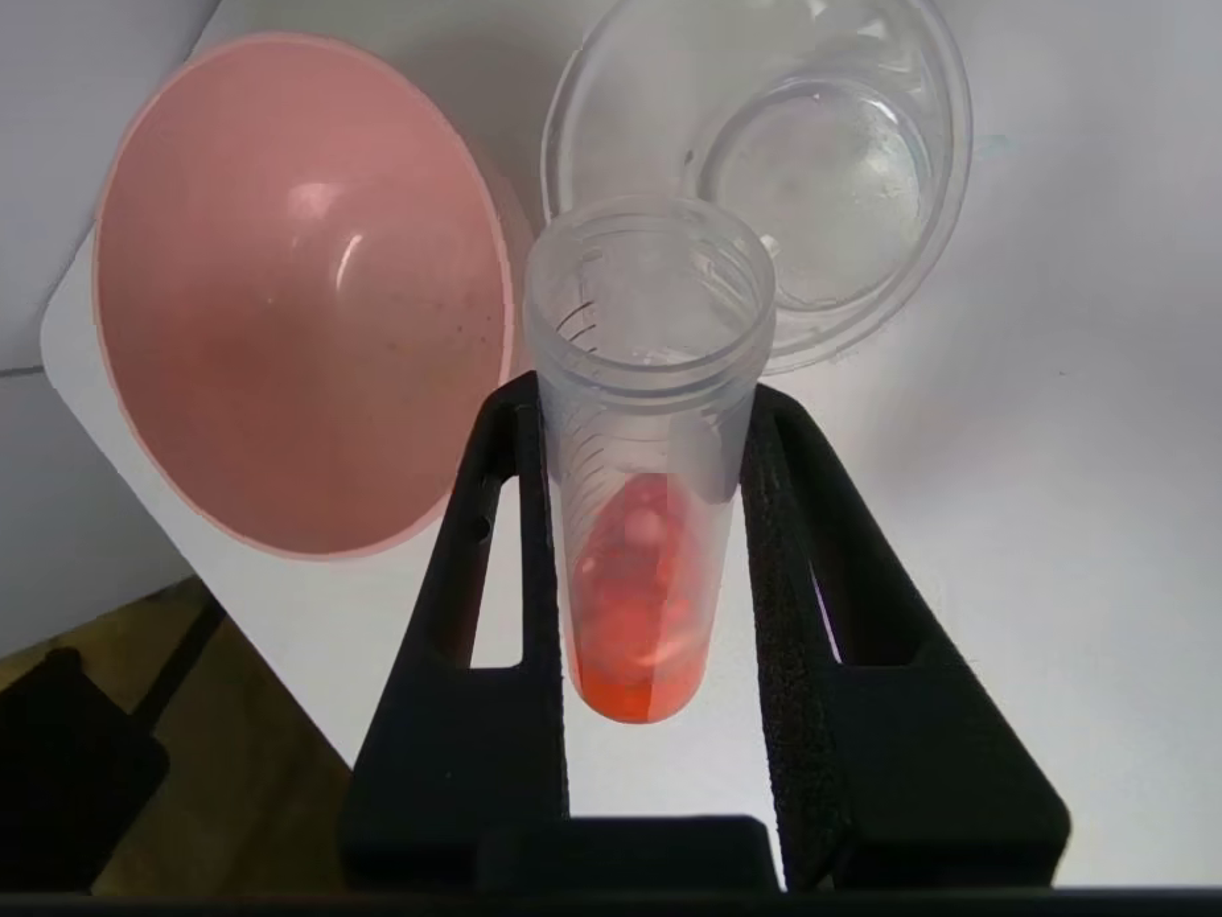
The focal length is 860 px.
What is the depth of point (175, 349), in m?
0.288
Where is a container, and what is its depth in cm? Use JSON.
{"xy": [638, 390], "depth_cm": 10.5}
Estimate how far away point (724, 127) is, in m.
0.258
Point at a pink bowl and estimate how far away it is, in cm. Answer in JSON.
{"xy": [303, 274], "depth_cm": 31.0}
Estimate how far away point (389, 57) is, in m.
0.300
